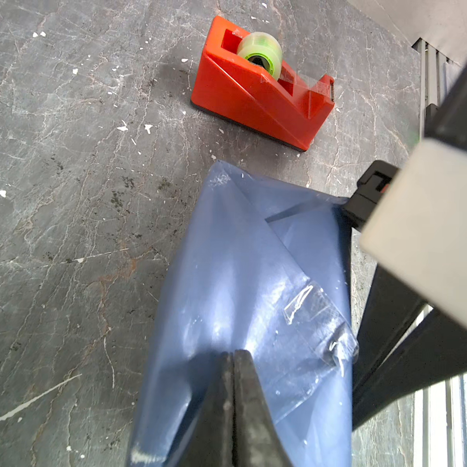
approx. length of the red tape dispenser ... 14.3 centimetres
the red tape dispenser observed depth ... 26.6 centimetres
